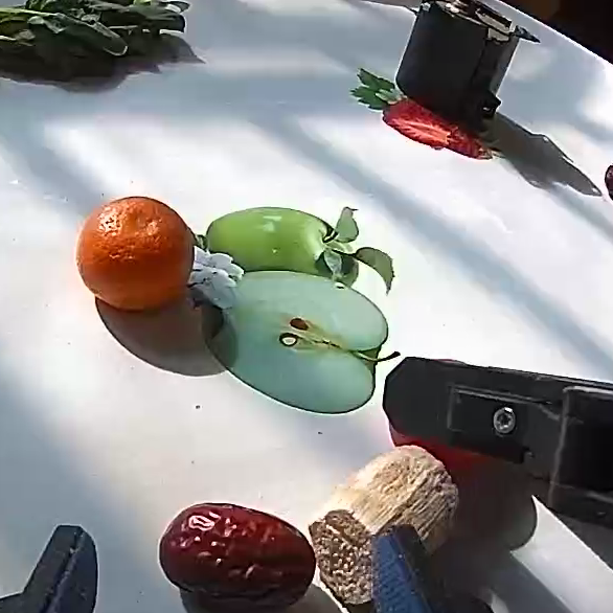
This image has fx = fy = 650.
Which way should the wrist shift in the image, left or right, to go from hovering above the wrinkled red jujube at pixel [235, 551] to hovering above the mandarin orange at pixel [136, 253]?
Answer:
left
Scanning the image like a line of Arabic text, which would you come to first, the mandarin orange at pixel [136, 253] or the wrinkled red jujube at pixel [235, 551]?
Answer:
the wrinkled red jujube
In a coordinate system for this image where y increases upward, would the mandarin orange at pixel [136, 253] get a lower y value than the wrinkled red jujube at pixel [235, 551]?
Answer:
no
